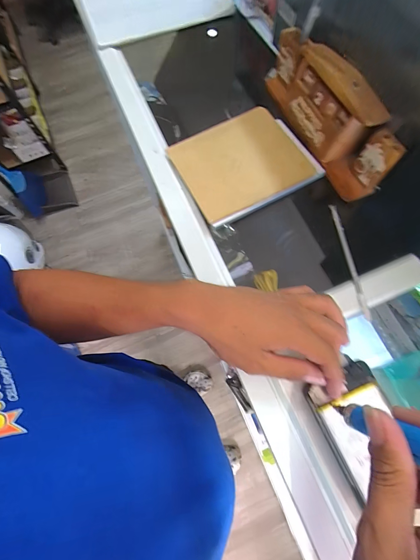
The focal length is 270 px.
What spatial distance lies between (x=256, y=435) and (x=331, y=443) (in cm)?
74.2

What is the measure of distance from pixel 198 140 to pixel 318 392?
0.340 metres

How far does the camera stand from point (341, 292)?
0.976ft

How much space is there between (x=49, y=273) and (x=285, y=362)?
281 mm

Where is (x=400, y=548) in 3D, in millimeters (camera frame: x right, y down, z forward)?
(94, 132, 134)

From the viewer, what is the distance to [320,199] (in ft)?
1.348

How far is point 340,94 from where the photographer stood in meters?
0.294

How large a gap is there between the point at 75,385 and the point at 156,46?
0.749 m

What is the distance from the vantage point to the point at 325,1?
27.9 centimetres

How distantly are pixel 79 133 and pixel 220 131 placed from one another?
1.706m

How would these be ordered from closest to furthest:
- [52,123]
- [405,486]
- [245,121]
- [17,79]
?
[405,486]
[245,121]
[17,79]
[52,123]

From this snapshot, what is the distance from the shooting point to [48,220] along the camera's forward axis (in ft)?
5.008

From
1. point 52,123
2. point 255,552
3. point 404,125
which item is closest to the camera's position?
point 404,125

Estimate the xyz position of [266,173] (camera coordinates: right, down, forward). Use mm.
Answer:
(70, -133, 340)

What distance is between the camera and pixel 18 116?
53.33 inches

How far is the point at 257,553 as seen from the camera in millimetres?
1082

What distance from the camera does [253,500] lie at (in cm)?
110.9

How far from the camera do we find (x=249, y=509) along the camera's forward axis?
1099 mm

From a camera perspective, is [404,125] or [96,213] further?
[96,213]

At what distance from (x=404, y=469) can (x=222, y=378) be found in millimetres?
1198

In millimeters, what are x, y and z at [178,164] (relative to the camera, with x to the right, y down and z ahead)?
(-44, -158, 372)

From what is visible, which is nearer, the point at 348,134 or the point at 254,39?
the point at 348,134
